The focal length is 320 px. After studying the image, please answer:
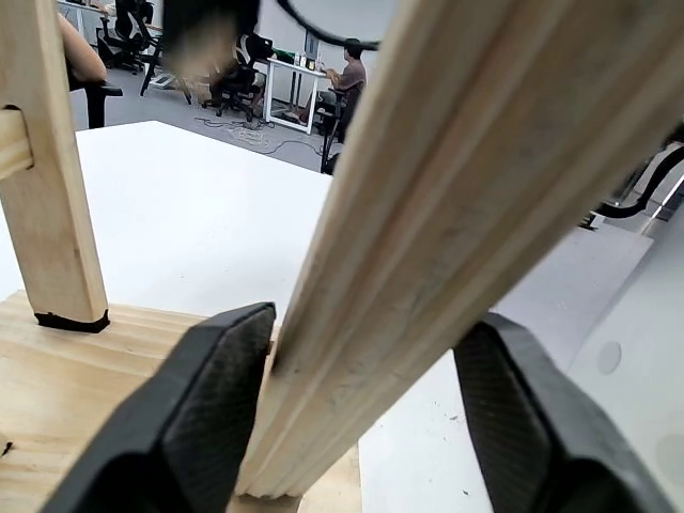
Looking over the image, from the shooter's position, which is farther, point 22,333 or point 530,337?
point 22,333

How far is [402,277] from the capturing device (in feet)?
0.207

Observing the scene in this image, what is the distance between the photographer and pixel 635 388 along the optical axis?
0.524 feet

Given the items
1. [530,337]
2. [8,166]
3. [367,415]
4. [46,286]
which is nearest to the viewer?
[530,337]

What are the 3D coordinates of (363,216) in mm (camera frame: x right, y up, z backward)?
(2, 12, -58)

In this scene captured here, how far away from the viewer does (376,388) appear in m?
0.088

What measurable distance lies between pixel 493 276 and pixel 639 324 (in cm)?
16.2

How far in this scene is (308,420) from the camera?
0.100m

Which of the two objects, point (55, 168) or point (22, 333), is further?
point (22, 333)

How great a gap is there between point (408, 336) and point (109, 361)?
0.211 metres

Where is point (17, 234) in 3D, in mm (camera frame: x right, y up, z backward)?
(-178, 25, -170)

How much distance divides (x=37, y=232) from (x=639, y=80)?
9.52 inches

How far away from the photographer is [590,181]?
55 mm

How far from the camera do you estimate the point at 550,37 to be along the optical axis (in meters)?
0.043

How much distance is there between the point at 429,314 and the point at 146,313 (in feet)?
0.784

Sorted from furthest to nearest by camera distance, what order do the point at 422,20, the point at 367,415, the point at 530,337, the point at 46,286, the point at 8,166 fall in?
the point at 46,286, the point at 8,166, the point at 367,415, the point at 530,337, the point at 422,20

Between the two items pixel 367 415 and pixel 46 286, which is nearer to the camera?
pixel 367 415

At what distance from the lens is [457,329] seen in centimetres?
7.2

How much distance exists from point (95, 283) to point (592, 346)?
1.001ft

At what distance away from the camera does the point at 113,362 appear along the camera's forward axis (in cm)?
20.2

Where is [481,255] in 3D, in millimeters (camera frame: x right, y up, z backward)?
(25, 5, -63)

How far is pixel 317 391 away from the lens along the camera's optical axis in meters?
0.090

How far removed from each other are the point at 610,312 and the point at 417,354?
0.185 meters
